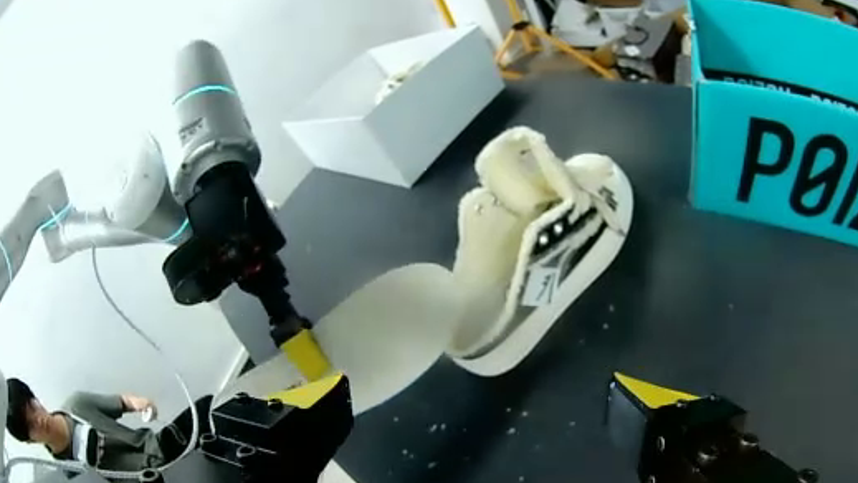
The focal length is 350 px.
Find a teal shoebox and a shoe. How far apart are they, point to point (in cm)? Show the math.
Teal shoebox: pixel (771, 164), depth ≈ 22.3 cm
Shoe: pixel (543, 225), depth ≈ 25.8 cm
Offset across the image ≈ 22.0 cm
Depth offset = 25.8 − 22.3 = 3.5 cm
Distance = √(offset across the image² + depth offset²) = √(22.0² + 3.5²) = 22.3 cm
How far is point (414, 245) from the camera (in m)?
0.452
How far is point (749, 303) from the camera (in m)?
0.246
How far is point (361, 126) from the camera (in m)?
0.443
